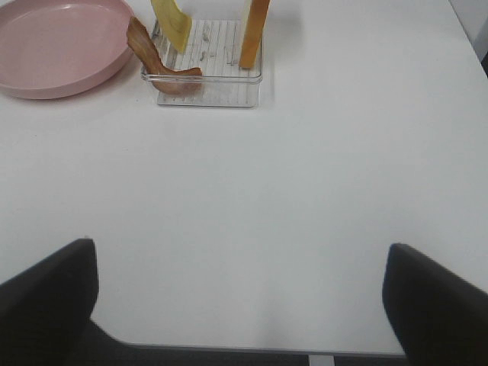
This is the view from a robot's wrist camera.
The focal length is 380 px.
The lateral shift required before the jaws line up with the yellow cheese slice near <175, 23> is 0.080 metres left.
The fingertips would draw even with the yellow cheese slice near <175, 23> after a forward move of 0.434 metres.
